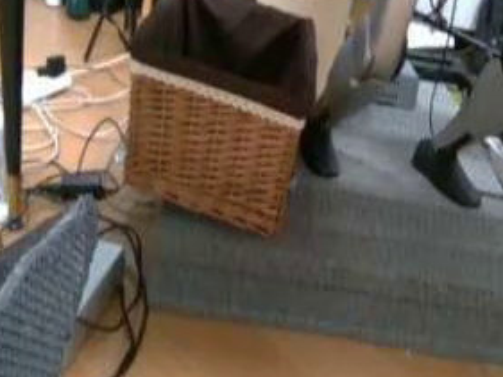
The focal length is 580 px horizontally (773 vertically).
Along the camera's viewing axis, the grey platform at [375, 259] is 106.1 cm out.
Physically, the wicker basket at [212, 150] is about 28.6 cm in length.
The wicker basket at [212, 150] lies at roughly 101.3 cm from the camera.
